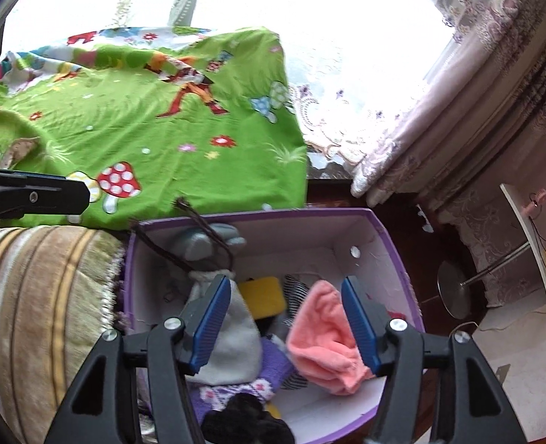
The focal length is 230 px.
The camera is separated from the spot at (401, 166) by 88 centimetres.
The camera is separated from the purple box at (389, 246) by 28 centimetres.
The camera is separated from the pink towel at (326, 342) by 23 centimetres.
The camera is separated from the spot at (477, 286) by 109 centimetres.
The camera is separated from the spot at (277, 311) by 26 centimetres.
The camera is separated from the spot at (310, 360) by 20 centimetres.
